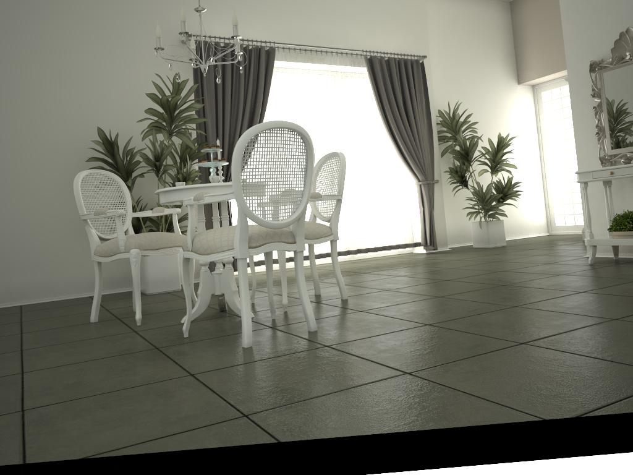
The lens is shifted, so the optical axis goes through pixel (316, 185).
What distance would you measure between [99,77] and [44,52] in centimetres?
54

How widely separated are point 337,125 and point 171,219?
2.47m

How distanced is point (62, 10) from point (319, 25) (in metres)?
2.97

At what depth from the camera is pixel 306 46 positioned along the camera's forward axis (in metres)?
6.54

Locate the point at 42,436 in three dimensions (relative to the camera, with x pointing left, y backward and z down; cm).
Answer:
(80, -160, 74)

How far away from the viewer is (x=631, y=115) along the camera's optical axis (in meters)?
4.78

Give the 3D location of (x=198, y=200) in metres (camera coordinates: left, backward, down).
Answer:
(0.59, -2.72, 0.07)

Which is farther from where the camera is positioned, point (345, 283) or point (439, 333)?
point (345, 283)

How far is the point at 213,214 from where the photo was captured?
362cm

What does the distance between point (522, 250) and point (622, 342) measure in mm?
4638

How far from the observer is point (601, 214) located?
5.13 meters

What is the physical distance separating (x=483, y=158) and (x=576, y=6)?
2.79 meters

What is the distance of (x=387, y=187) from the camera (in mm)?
7043

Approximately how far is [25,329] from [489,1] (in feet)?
26.5

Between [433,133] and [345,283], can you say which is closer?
[345,283]

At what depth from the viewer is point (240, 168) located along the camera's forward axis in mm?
2552

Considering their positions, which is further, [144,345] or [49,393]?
[144,345]

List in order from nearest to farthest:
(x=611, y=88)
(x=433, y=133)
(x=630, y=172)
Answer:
(x=630, y=172) → (x=611, y=88) → (x=433, y=133)

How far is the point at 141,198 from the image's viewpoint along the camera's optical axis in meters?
5.66

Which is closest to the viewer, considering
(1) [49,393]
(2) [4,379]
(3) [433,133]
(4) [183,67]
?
(1) [49,393]

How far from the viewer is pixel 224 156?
5.84m

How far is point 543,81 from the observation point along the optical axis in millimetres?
8912

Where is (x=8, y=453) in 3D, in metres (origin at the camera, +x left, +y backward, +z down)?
(0.84, -1.49, 0.73)
